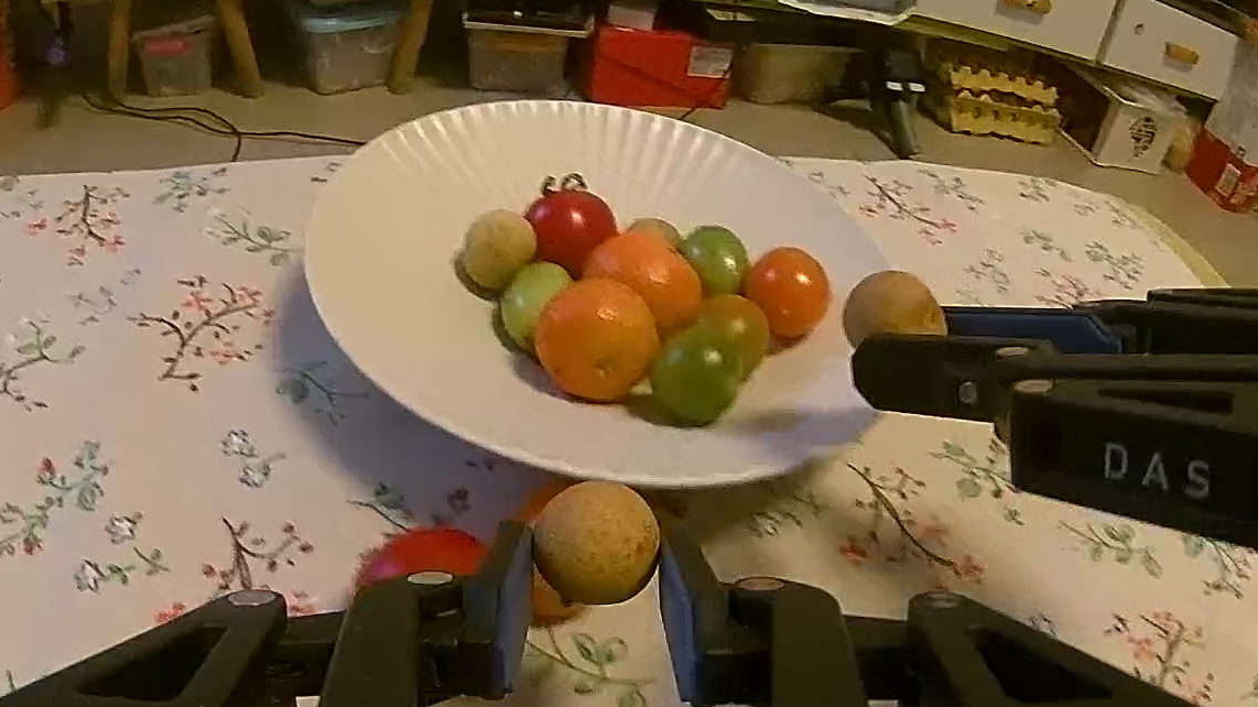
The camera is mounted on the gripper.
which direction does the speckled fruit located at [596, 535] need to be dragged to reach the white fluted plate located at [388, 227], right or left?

left

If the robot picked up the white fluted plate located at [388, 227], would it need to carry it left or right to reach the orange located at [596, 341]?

right

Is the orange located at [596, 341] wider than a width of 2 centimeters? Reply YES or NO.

YES

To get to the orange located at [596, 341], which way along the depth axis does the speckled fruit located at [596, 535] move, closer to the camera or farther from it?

farther

